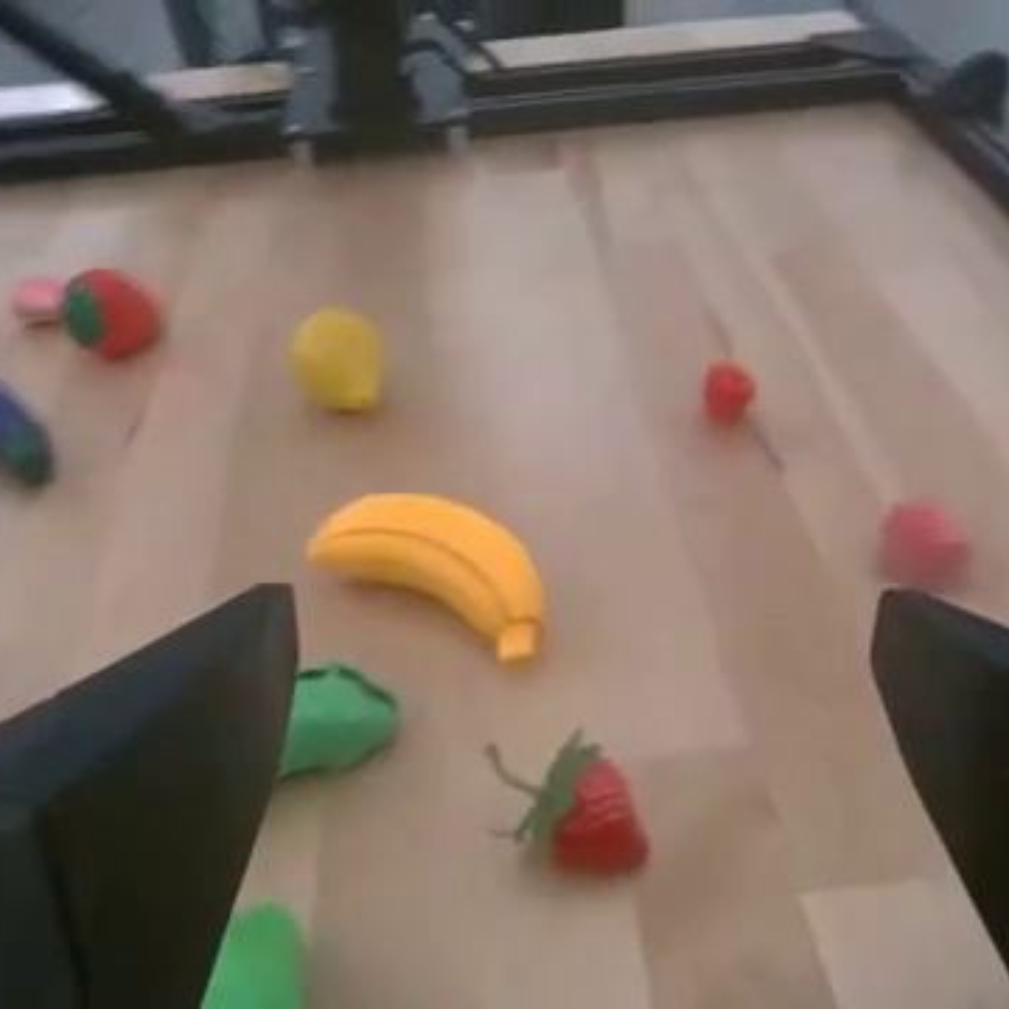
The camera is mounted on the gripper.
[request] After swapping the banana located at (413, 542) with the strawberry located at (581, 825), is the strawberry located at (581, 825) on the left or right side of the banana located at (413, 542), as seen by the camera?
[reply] left
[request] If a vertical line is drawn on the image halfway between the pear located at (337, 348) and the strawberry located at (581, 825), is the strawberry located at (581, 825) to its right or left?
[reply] right
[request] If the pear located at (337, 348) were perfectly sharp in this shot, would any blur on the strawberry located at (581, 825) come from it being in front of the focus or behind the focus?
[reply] in front of the focus
